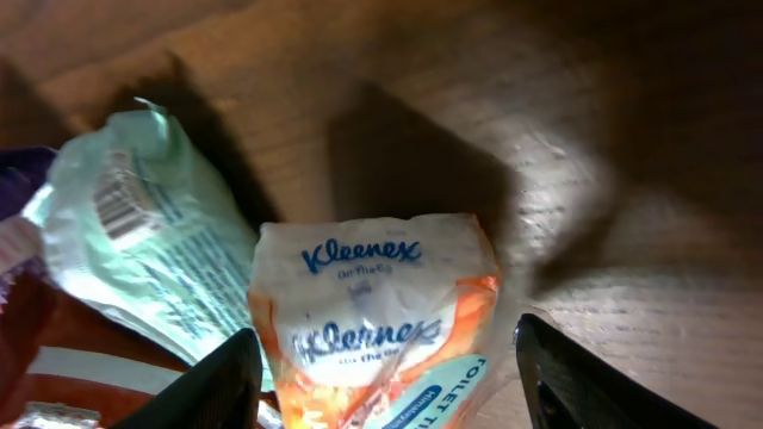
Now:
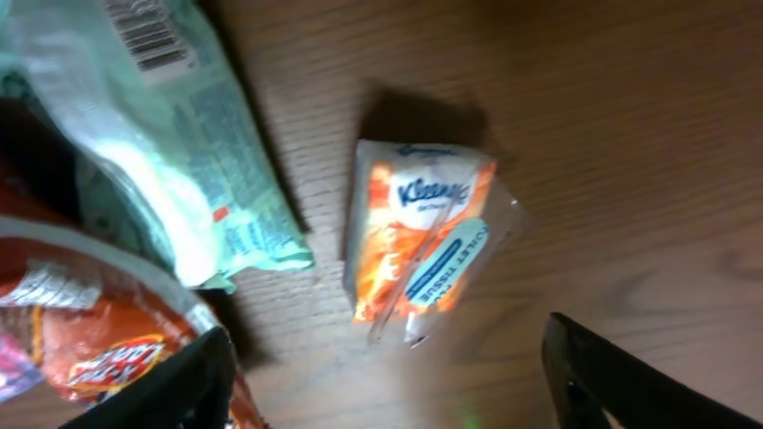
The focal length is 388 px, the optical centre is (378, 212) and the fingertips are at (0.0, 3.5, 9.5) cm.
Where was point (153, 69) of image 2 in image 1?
[119, 237]
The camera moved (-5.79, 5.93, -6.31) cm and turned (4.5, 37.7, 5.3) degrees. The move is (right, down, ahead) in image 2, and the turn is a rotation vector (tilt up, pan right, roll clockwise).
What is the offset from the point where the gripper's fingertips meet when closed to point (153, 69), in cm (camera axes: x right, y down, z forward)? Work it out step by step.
Same point in image 1: (119, 237)
Lens distortion: small
With the camera's turn undone = (119, 237) rotated by (-4.5, -37.7, -5.3) degrees = (-782, 425)
Parallax in x = -782 - 153 = -935 px
Pixels from centre = -782 - 378 = -1160 px
Depth = (focal length * move right - pixels from centre * move ahead) / parallax = (388 * (-5.79) - (-1160) * (-6.31)) / (-935) = (-2246.52 - 7319.6) / (-935) = -9566.12 / (-935) = 10.2 cm
Right of the camera = (x - centre x) * depth / focal length = (153 - 378) * 10.2 / 388 = -5.9 cm
Down from the camera = (y - centre y) * depth / focal length = (69 - 212) * 10.2 / 388 = -3.8 cm
From the fingertips = (right, down, depth) - fingertips = (-5.9, -3.8, 10.2) - (0.0, 3.5, 9.5) = (-5.9, -7.3, 0.7) cm
Would closing now pinch that exact spot? no
